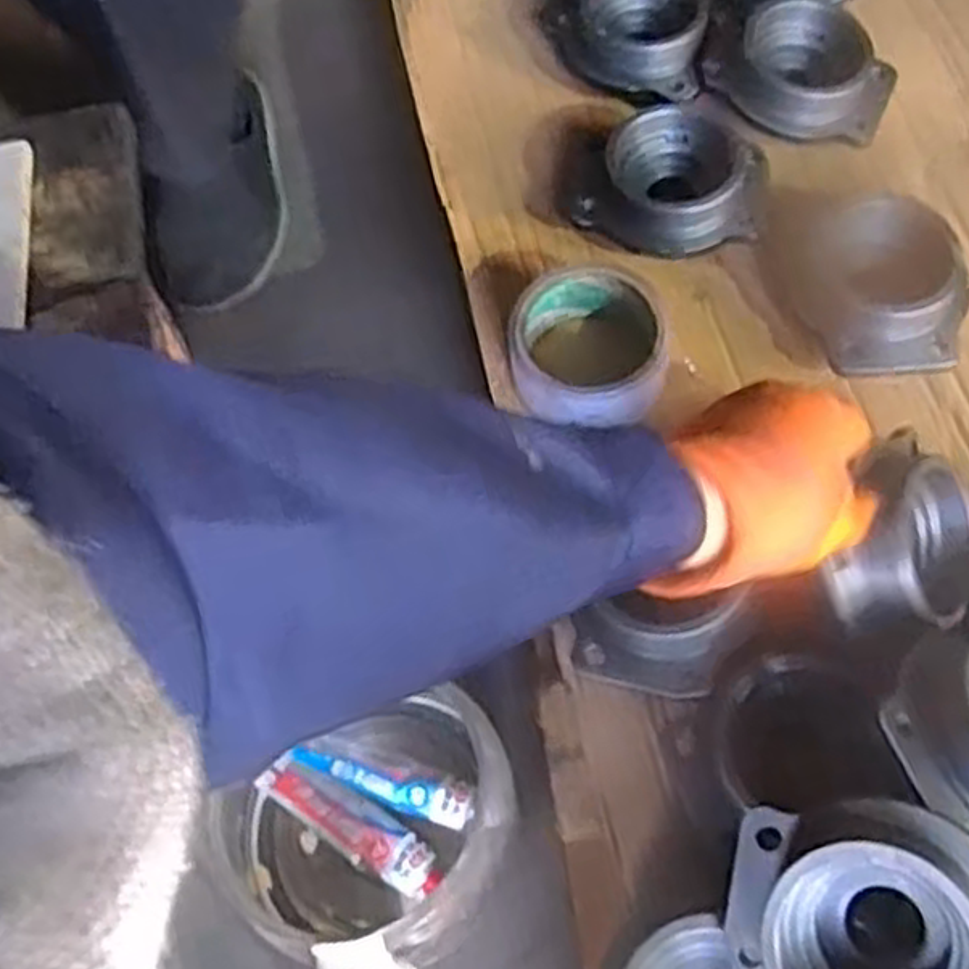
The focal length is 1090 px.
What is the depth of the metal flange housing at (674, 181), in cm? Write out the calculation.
Endpoints: (560, 180), (765, 180)
Actual size ≈ 13.0 cm
Apparent size = 765 − 560 = 205 px
Distance = focal length × actual size ÷ apparent size = 1090 × 13.0 ÷ 205 = 69.1 cm
